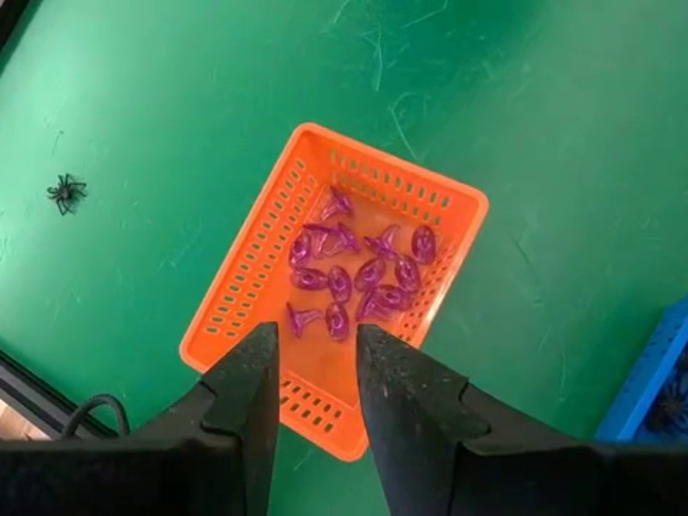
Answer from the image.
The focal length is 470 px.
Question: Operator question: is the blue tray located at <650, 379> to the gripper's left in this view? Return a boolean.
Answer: False

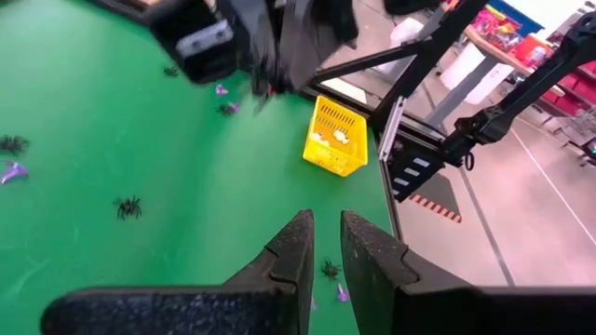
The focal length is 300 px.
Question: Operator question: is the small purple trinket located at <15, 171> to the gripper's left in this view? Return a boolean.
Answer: True

